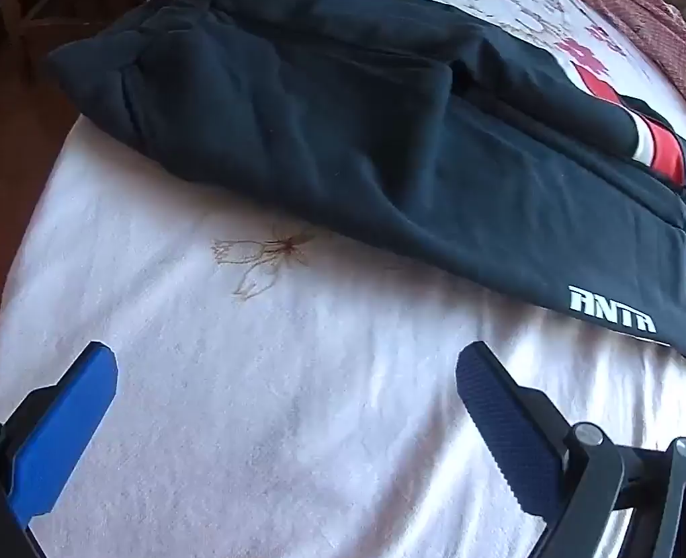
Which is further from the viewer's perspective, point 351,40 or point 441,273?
point 351,40

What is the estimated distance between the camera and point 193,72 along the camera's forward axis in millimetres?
217

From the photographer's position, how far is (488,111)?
307mm

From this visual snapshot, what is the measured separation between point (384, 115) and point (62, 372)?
23.9 cm

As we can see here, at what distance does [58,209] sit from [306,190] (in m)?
0.138

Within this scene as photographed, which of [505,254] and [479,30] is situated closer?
[505,254]

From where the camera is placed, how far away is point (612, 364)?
0.236m

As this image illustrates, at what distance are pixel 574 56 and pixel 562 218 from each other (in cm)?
38.0

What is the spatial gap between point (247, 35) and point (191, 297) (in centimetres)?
20.5

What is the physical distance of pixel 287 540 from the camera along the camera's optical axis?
0.151m

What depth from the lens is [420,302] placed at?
218mm

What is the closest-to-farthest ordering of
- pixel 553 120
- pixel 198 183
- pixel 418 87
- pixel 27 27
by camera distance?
pixel 198 183, pixel 418 87, pixel 553 120, pixel 27 27

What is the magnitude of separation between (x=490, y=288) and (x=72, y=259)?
0.221 m

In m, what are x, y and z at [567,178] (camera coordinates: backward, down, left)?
(-0.301, -0.076, -0.189)

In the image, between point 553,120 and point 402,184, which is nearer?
point 402,184

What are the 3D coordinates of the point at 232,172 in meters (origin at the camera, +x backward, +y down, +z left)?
(-0.203, -0.055, 0.057)

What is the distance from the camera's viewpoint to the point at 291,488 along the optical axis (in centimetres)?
16.2

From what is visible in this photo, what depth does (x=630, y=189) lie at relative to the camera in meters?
0.323

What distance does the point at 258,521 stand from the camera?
152 mm

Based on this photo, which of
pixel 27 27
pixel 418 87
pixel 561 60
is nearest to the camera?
pixel 418 87

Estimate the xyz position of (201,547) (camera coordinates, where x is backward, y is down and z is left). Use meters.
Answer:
(-0.140, 0.116, 0.054)

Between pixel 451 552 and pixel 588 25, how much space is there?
880mm

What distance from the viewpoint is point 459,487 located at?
7.05 inches
